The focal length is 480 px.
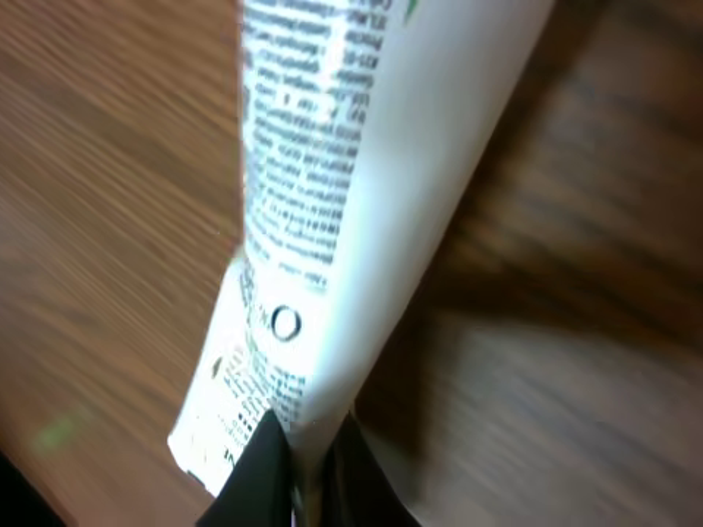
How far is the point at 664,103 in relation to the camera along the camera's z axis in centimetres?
8.0

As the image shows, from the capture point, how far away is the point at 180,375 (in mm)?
174

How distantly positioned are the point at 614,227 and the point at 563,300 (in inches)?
0.67

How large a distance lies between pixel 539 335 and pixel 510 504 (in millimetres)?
48

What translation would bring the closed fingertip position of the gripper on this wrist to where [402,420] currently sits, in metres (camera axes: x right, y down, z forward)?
(0.022, 0.008, 0.034)

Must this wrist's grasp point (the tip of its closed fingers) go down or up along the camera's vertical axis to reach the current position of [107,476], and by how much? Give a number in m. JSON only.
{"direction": "down", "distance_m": 0.080}

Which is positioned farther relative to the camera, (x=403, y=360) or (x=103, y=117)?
(x=103, y=117)

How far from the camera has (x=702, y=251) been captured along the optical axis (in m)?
0.08

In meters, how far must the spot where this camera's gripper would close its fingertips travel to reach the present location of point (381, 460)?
0.05

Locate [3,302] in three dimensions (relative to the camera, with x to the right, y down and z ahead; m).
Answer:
(-0.187, 0.021, 0.238)

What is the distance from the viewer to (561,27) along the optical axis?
0.08 meters

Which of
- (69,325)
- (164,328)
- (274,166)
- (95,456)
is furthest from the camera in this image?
(95,456)

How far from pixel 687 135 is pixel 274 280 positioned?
0.229 ft

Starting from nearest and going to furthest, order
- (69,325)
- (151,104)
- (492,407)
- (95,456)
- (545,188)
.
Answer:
(545,188) → (492,407) → (151,104) → (69,325) → (95,456)

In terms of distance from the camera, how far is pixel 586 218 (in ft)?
0.30

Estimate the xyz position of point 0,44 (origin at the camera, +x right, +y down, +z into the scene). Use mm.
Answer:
(-129, -81, 162)

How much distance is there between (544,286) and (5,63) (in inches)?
7.75

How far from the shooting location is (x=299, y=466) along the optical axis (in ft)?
0.26

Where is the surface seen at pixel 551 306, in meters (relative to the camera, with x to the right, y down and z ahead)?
(0.040, 0.009, 0.099)

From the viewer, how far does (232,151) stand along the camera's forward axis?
12.6cm

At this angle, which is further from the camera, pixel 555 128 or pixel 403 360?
pixel 403 360

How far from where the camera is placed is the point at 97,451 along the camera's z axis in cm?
23.8

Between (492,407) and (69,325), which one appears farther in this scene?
(69,325)

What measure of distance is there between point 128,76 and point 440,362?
0.394ft

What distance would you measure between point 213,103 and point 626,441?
12.4 cm

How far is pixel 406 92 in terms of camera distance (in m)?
0.07

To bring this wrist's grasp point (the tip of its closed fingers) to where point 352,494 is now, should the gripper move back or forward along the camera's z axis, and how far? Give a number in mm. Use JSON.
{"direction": "back", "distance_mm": 32}
